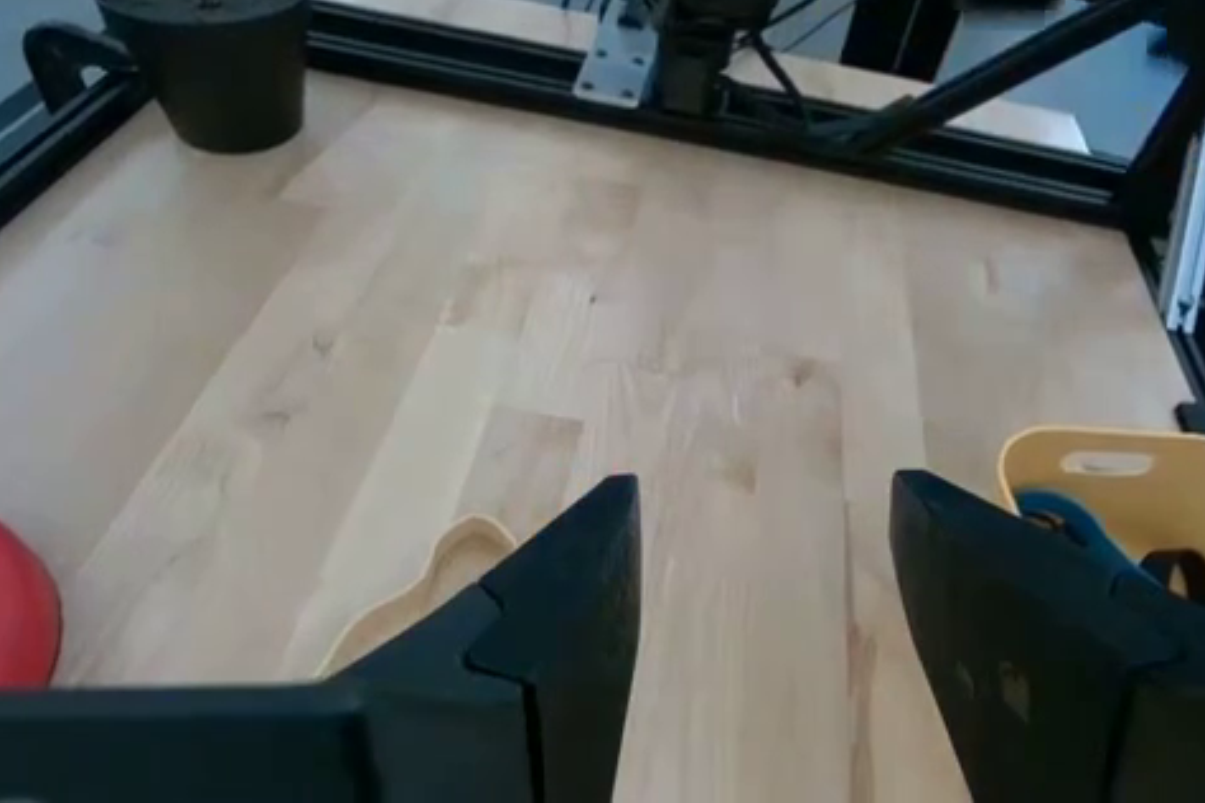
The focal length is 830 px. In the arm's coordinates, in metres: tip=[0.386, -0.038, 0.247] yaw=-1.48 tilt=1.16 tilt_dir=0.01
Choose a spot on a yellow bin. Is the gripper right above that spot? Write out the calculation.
Yellow bin: at (1183, 494)
Spot straight below the gripper: below the image
Error right in the image ≈ 0.265 m
Error up in the image ≈ 0.171 m
Image right, in the arm's axes = (cos(yaw), sin(yaw)) = (cos(-1.48), sin(-1.48)) = (0.091, -0.996)
Image up, in the arm's axes = (-sin(yaw), cos(yaw)) = (0.996, 0.091)
Move = error right · image right + error up · image up = 0.265 · (0.091, -0.996) + 0.171 · (0.996, 0.091) = (0.194, -0.248) m
New position = tip + move = (0.386, -0.038) + (0.194, -0.248) = (0.580, -0.286) m
Length of the move = √(0.194² + (-0.248)²) = 0.315 m
Lined up (within 0.02 m)? 0.315 ≥ 0.02, so no
